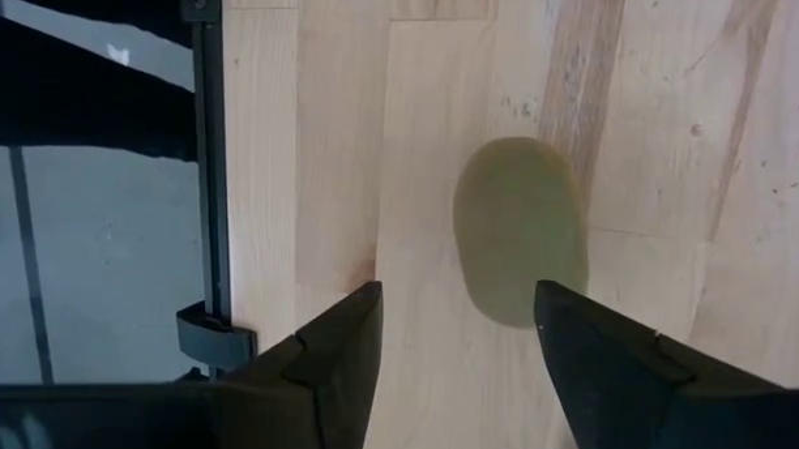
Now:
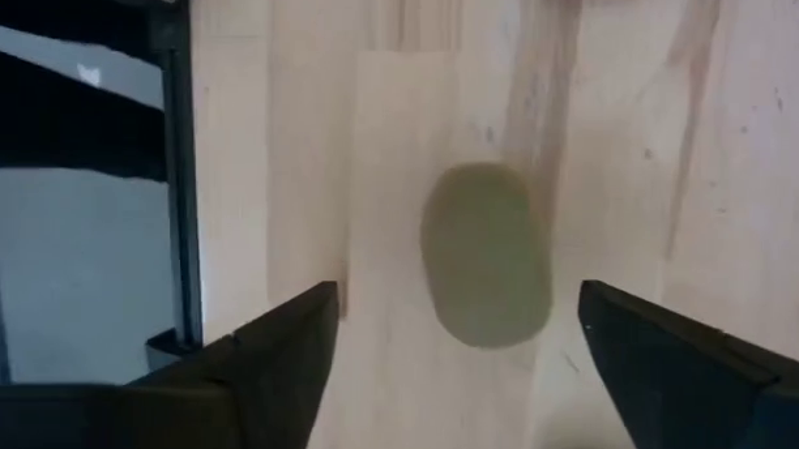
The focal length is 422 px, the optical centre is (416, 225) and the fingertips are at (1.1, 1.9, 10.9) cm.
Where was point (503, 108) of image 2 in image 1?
[541, 83]
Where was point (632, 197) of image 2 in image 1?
[676, 177]
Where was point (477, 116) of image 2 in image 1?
[513, 91]
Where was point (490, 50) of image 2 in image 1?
[529, 20]
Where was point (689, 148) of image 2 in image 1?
[741, 125]
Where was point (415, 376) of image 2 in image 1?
[444, 356]
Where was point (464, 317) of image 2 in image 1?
[496, 298]
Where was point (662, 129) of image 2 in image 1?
[712, 106]
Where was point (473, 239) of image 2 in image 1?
[506, 218]
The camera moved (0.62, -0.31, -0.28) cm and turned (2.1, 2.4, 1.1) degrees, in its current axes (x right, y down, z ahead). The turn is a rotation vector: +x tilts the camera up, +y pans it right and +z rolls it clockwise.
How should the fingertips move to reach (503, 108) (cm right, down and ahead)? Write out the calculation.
In image 1: (541, 83)
Lens distortion: small, but the point shifts too little to triangulate reliably
Estimated depth ≈ 17.7 cm
Right of the camera = (x - centre x) · depth / focal length = (503 - 416) · 17.7 / 422 = 3.6 cm
Down from the camera = (y - centre y) · depth / focal length = (108 - 225) · 17.7 / 422 = -4.9 cm
Offset = (right, down, depth) - fingertips = (3.6, -4.9, 17.7) - (1.1, 1.9, 10.9) = (2.5, -6.8, 6.8) cm
Between the fingers? no
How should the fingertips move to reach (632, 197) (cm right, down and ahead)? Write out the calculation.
In image 1: (676, 177)
Lens distortion: small
Without the rotation = (676, 177) rotated by (-2.1, -2.4, -1.1) degrees = (651, 189)
Disparity in x = 651 - 632 = 19 px
Pixels from centre = 651 - 416 = 235 px
Depth = (focal length · move right - pixels from centre · move ahead) / disparity = (422 · 0.62 - 235 · (-0.28)) / 19 = (261.64 - (-65.8)) / 19 = 327.44 / 19 = 17.2 cm
Right of the camera = (x - centre x) · depth / focal length = (632 - 416) · 17.2 / 422 = 8.8 cm
Down from the camera = (y - centre y) · depth / focal length = (197 - 225) · 17.2 / 422 = -1.1 cm
Offset = (right, down, depth) - fingertips = (8.8, -1.1, 17.2) - (1.1, 1.9, 10.9) = (7.7, -3.0, 6.3) cm
Between the fingers? no
